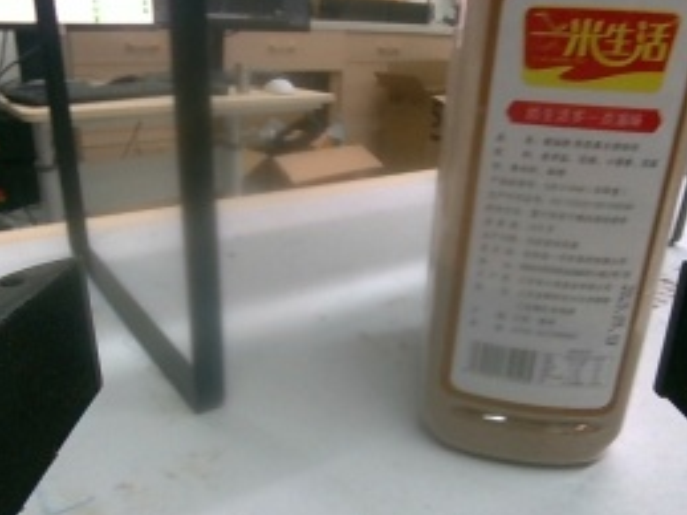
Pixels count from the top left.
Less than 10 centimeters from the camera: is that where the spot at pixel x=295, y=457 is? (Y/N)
N
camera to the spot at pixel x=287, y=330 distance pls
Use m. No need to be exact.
0.27 meters
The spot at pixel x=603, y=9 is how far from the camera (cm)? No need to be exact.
15 centimeters
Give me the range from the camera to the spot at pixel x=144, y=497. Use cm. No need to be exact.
17 centimeters
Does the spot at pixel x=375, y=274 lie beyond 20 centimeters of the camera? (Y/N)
Y
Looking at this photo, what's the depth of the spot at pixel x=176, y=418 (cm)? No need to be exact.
21 centimeters
